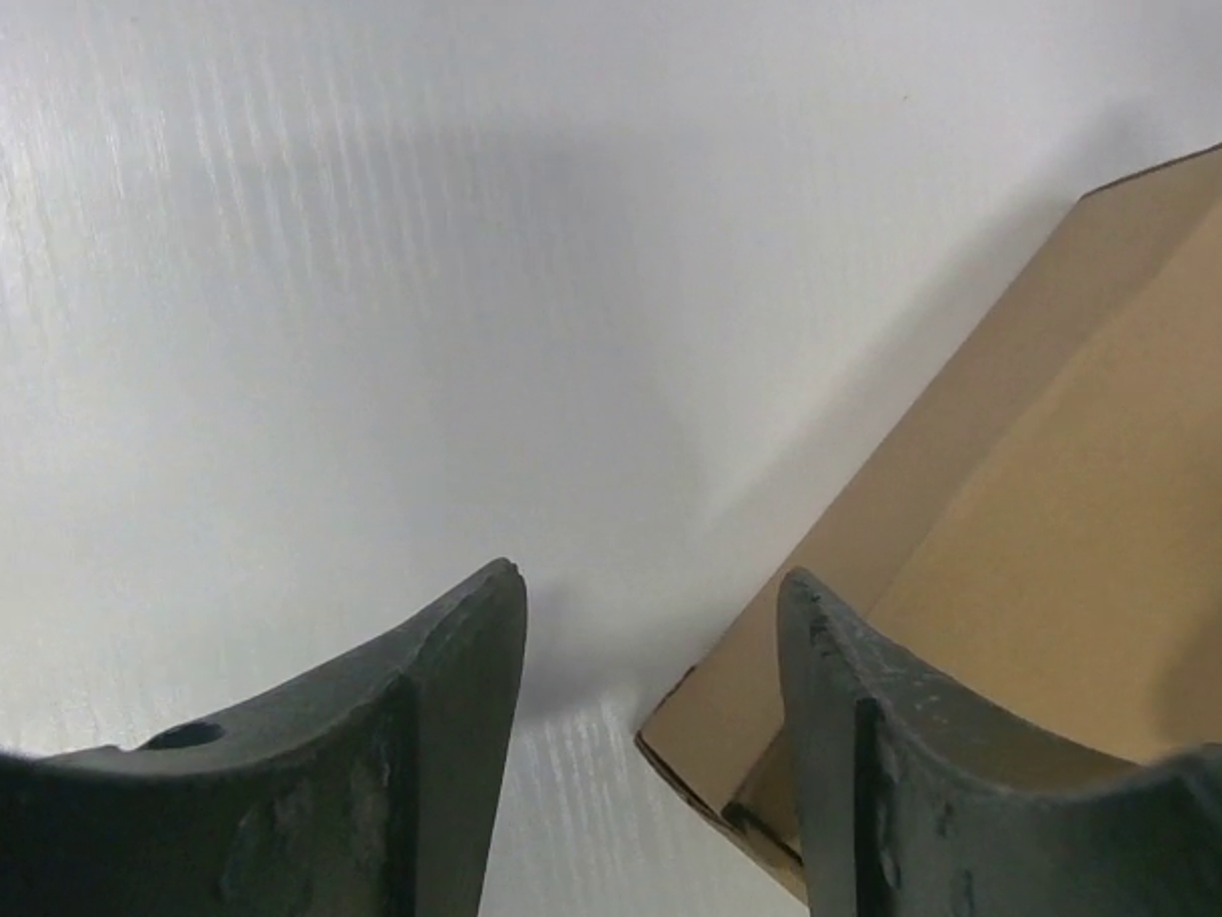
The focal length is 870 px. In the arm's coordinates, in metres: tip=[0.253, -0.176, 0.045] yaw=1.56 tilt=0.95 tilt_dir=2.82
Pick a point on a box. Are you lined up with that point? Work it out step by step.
Box: pixel (1066, 537)
Where the gripper would land, going straight down: (586, 561)
Gap right in the image: about 0.081 m
Gap up in the image: about 0.007 m
Image right, in the arm's axes = (cos(yaw), sin(yaw)) = (cos(1.56), sin(1.56)) = (0.011, 1.000)
Image up, in the arm's axes = (-sin(yaw), cos(yaw)) = (-1.000, 0.011)
Move = gap right * image right + gap up * image up = 0.081 * (0.011, 1.000) + 0.007 * (-1.000, 0.011) = (-0.006, 0.081) m
New position = tip + move = (0.253, -0.176) + (-0.006, 0.081) = (0.247, -0.095) m
Length of the move = sqrt((-0.006)^2 + 0.081^2) = 0.081 m
Lined up (within 0.02 m)? 0.081 >= 0.02, so no
